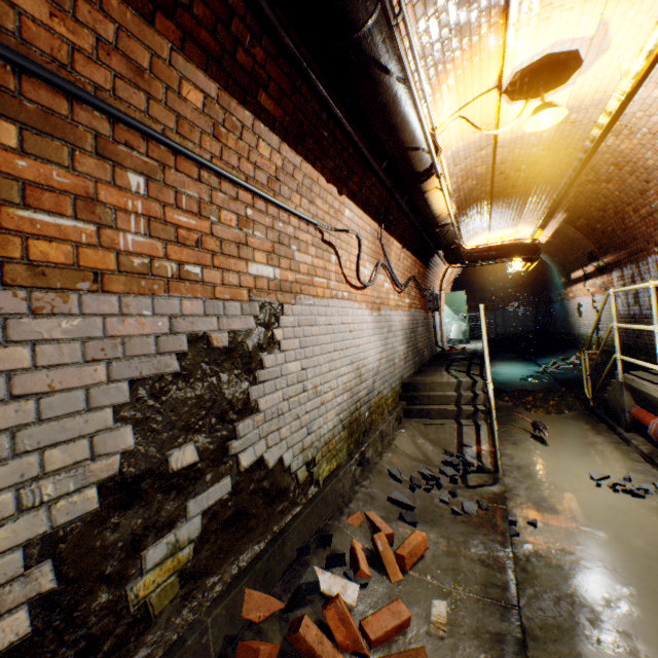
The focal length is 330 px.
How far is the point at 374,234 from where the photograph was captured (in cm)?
466

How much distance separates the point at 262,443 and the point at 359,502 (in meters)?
1.35

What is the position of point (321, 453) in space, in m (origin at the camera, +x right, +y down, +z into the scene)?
(-0.07, 1.13, 2.97)

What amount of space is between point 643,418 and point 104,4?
21.0ft

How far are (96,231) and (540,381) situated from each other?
35.7ft

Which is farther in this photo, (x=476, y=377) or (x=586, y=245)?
(x=586, y=245)

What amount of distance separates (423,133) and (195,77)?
5.67 ft

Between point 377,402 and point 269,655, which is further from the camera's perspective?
point 377,402

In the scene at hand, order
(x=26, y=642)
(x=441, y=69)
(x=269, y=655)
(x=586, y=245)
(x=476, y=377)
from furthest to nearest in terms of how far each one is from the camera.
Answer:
(x=586, y=245) → (x=476, y=377) → (x=441, y=69) → (x=269, y=655) → (x=26, y=642)

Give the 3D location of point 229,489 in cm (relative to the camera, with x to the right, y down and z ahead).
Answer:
(-57, 92, 189)

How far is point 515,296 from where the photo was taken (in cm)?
1822

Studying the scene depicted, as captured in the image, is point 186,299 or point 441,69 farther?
point 441,69

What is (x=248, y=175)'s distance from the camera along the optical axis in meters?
2.19

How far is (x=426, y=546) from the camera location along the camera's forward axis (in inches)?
103

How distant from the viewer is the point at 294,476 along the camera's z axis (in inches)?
99.8

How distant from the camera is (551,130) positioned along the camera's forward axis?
16.4ft

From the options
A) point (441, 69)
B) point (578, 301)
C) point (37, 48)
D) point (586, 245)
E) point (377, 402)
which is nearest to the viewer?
point (37, 48)

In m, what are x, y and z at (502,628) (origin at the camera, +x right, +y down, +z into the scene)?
(1.05, 1.82, 2.00)

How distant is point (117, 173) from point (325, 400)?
235 centimetres

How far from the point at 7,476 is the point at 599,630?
127 inches

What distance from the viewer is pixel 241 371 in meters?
2.08

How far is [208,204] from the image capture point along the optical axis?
6.19 ft

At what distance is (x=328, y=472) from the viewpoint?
10.1 ft
